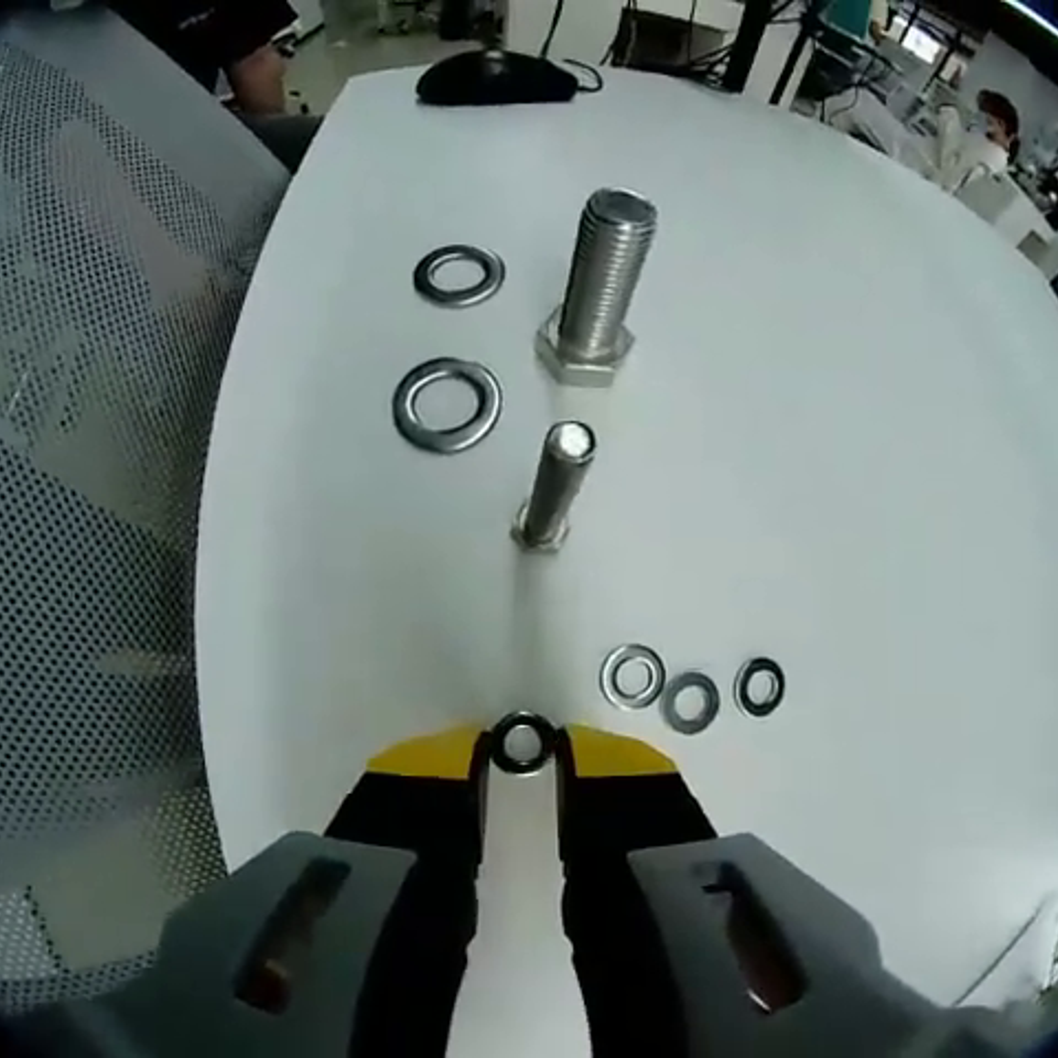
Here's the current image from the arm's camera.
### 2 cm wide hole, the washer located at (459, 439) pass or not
no

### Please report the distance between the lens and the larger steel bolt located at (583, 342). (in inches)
5.4 in

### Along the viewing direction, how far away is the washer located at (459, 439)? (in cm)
14.6 cm

